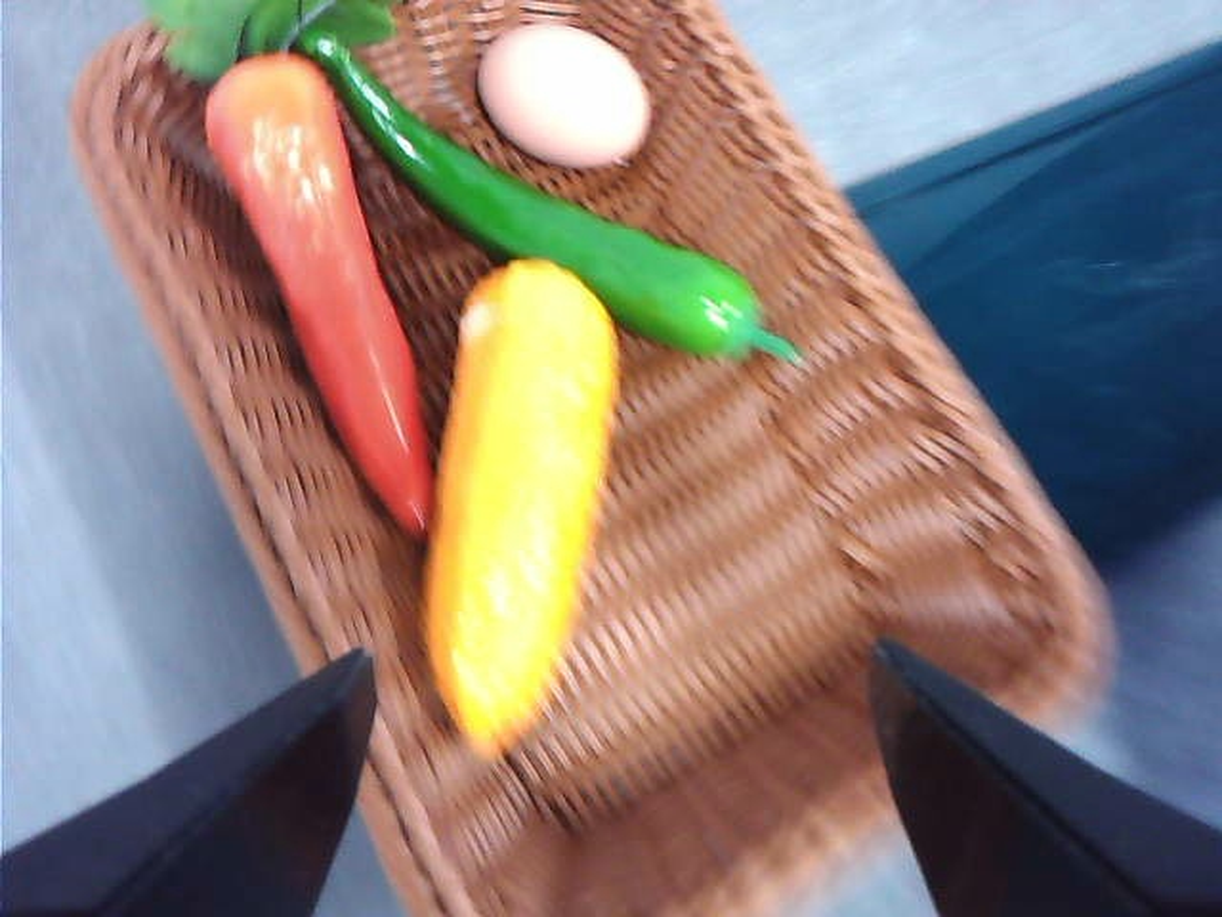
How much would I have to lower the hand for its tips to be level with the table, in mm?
167 millimeters
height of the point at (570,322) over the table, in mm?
55 millimeters
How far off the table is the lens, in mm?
293 millimeters
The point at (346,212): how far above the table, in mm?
56 millimeters
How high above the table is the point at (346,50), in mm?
63 millimeters
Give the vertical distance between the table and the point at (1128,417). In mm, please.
0 millimeters
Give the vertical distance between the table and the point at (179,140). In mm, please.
54 millimeters
